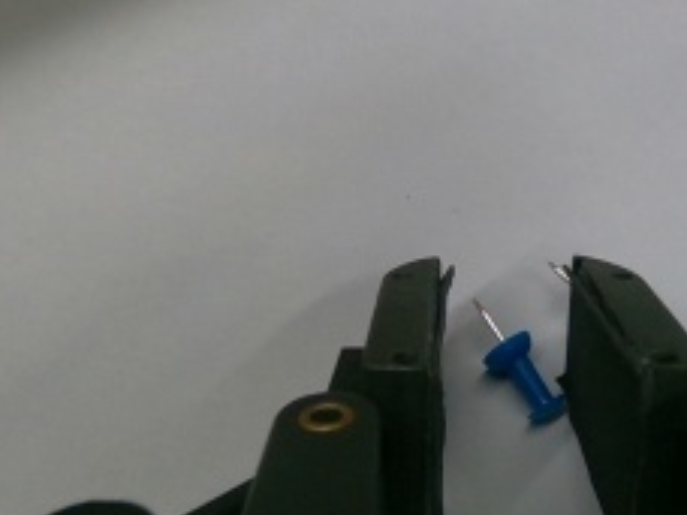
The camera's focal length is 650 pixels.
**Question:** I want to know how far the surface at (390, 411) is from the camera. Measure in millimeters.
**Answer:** Looks like 71 mm.

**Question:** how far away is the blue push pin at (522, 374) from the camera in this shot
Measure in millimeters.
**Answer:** Close to 103 mm.

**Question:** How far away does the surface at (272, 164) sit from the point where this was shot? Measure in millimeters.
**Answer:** Approximately 134 mm.

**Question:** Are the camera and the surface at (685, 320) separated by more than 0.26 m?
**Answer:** no

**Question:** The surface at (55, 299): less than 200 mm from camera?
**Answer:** yes

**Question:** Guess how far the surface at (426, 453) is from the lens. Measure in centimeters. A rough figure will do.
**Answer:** Its depth is about 7 cm.

